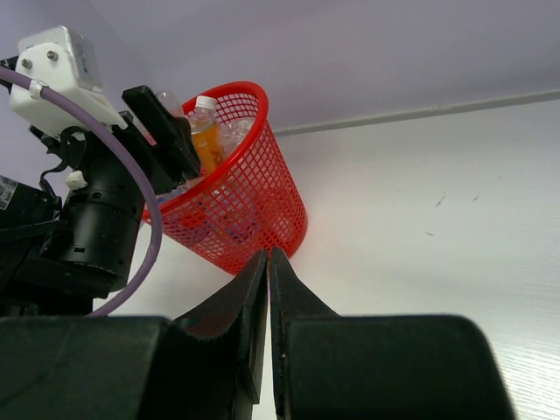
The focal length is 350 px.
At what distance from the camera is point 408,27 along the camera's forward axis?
1.750 ft

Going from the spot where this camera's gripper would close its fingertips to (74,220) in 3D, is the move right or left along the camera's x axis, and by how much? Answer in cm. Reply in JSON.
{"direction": "left", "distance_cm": 13.6}

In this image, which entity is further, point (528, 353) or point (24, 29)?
point (24, 29)

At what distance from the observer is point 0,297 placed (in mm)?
214

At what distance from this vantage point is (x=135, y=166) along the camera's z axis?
0.255 metres

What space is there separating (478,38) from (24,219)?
0.600 meters

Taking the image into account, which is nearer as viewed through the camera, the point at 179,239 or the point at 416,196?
the point at 179,239

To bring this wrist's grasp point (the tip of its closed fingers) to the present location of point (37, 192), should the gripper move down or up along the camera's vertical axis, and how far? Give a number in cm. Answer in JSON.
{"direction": "up", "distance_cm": 3.2}

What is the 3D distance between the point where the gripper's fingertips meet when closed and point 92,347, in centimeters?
11.8

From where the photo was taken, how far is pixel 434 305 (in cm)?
38.4

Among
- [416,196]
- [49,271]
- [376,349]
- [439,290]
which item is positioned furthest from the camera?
[416,196]

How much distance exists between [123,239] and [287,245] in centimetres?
28.8

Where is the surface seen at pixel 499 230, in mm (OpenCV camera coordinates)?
(257, 21, 406)

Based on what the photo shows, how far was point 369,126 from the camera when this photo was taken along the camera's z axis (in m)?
0.650

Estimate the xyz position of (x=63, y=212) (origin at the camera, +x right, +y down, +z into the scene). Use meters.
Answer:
(-0.154, 0.000, 0.242)

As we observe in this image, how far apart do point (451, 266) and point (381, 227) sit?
110 millimetres

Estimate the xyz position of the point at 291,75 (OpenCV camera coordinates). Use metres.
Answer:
(0.020, -0.273, 0.687)

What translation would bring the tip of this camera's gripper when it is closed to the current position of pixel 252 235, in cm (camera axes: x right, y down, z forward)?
(-3.3, 1.1, 30.6)

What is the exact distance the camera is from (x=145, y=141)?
0.932 feet

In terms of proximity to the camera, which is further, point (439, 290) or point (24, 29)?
point (24, 29)

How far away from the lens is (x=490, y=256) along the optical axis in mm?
390

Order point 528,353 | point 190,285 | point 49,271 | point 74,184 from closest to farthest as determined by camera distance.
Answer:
point 49,271
point 74,184
point 528,353
point 190,285

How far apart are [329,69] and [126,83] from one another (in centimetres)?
47.7

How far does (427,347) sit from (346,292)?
1.418ft

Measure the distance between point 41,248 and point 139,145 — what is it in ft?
0.346

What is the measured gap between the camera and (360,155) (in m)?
0.610

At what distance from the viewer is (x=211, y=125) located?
1.598 ft
